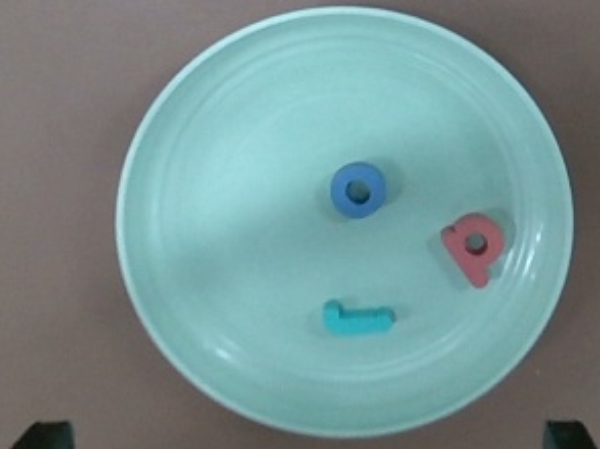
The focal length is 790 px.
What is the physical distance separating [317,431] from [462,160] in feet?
0.47

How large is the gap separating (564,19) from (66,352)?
0.933 feet

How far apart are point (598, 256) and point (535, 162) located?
0.07 m

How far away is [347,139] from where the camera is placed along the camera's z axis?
355 mm

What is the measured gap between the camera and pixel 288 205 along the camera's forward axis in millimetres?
367

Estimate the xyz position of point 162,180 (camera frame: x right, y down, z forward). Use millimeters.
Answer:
(-61, -20, 361)

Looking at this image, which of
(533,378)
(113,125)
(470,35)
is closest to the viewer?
(470,35)

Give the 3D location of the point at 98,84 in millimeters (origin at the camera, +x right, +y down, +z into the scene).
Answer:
(-90, -63, 359)

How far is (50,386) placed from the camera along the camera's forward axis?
1.349 feet

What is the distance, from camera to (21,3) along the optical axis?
0.35 m

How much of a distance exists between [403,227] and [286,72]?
8.9cm

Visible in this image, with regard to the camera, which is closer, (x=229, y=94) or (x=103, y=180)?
(x=229, y=94)

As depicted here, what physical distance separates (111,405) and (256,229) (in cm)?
12.1

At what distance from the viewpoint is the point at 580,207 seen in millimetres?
365

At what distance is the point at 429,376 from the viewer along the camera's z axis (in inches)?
14.91

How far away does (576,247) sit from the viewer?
14.61 inches

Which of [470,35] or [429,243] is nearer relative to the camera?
[470,35]

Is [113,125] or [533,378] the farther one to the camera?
[533,378]

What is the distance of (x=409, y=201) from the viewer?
36.2cm

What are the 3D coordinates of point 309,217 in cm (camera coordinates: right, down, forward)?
(0.5, -0.4, 36.8)

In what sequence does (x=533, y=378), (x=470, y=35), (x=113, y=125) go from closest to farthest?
(x=470, y=35) < (x=113, y=125) < (x=533, y=378)

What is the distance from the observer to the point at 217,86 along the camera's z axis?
34.4 cm

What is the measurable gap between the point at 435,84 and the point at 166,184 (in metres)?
0.13
